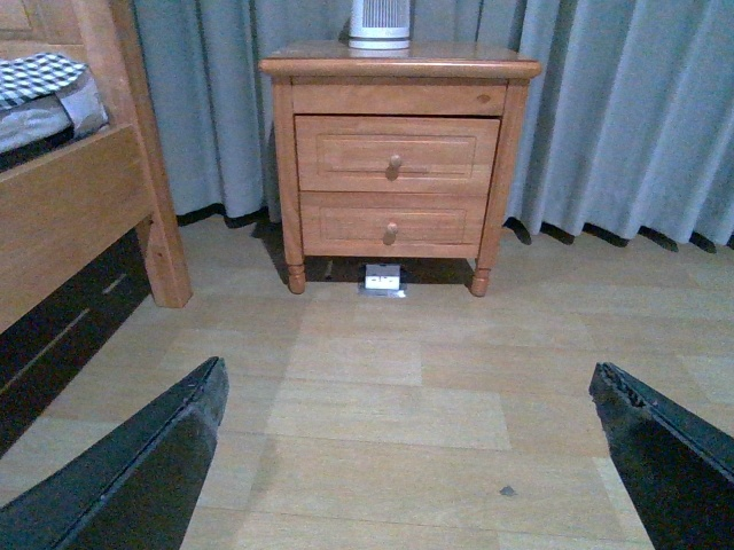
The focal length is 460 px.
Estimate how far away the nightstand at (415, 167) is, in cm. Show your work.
Physical size: about 44.1 cm
Opposite edges: (278, 165), (513, 170)
Size in pixels = sqrt((513 - 278)^2 + (170 - 165)^2) = 235 px
Depth = focal length * physical size / size in pixels = 460 * 44.1 / 235 = 86.3 cm
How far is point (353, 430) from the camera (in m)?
0.728
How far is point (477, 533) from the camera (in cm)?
58.4
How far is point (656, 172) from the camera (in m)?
1.078
